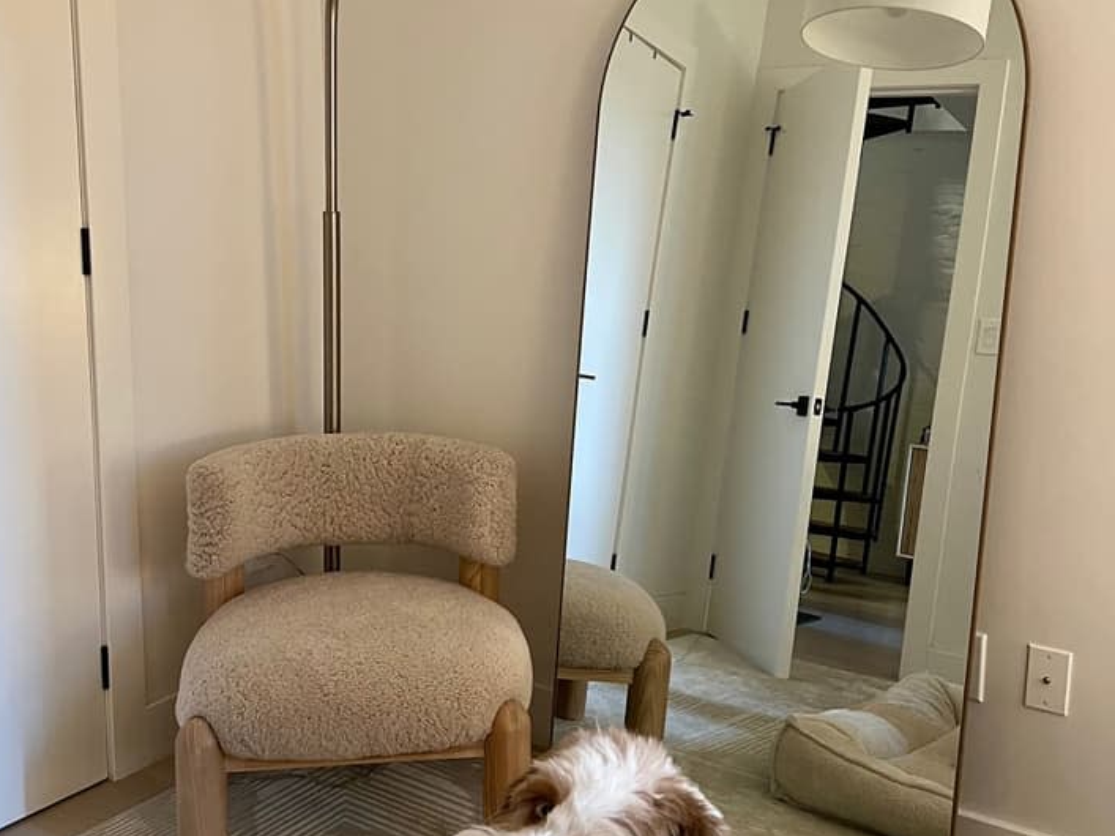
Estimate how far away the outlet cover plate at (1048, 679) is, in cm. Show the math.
Endpoints: (1049, 646), (1049, 715)
Real size ≈ 12.4 cm
Apparent size = 715 − 646 = 69 px
Focal length ≈ 1180 px
Depth = focal length × real size ÷ apparent size = 1180 × 12.4 ÷ 69 = 212.1 cm
